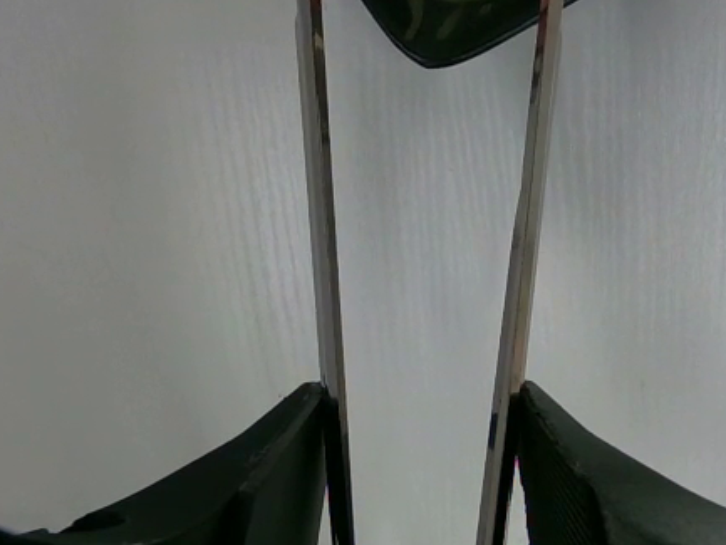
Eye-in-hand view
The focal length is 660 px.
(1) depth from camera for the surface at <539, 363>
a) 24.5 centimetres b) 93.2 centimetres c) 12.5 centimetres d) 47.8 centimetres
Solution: a
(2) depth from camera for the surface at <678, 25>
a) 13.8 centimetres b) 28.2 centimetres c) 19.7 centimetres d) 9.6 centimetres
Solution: c
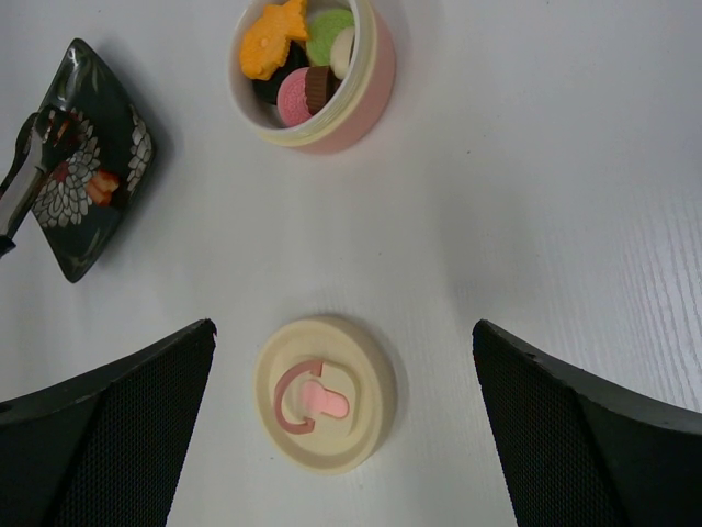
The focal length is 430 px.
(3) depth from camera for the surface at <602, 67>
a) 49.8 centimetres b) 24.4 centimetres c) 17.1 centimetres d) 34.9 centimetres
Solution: b
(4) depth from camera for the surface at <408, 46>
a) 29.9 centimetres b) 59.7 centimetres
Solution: a
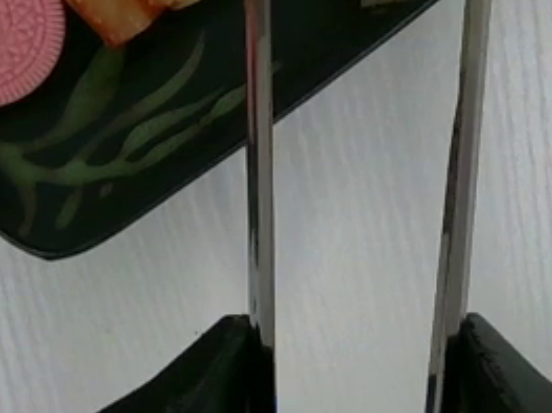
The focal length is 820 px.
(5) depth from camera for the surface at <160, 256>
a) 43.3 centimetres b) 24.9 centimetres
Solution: b
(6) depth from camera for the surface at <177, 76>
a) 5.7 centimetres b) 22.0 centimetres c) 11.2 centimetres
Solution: b
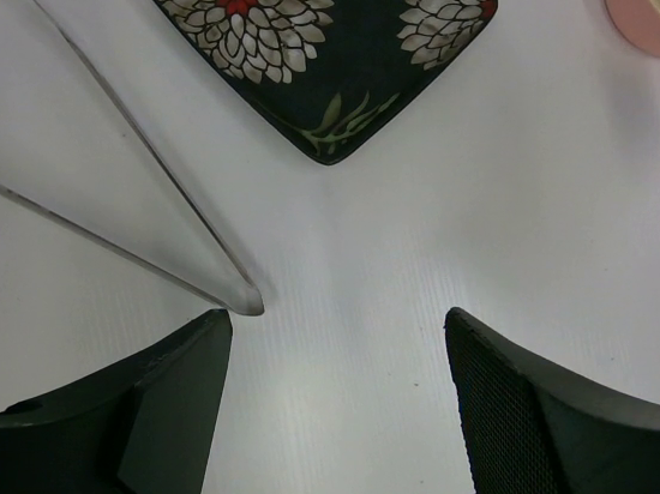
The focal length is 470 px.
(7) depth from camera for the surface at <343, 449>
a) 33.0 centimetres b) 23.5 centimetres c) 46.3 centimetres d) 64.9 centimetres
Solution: a
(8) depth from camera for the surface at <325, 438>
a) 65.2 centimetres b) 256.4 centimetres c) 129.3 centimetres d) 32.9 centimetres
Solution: d
